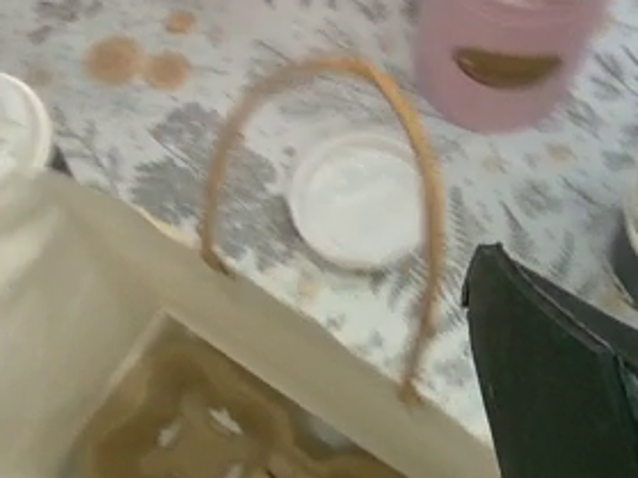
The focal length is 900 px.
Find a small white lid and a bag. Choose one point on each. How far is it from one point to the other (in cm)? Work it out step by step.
Small white lid: at (355, 200), depth ≈ 55.9 cm
Bag: at (168, 440), depth ≈ 49.5 cm
Offset across the image ≈ 17.1 cm
Depth offset = 55.9 − 49.5 = 6.4 cm
Distance = √(offset across the image² + depth offset²) = √(17.1² + 6.4²) = 18.3 cm
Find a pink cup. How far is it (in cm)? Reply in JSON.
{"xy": [497, 58], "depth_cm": 48.4}
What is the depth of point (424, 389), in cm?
52.1
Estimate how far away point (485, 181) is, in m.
0.562
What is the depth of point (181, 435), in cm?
49.6
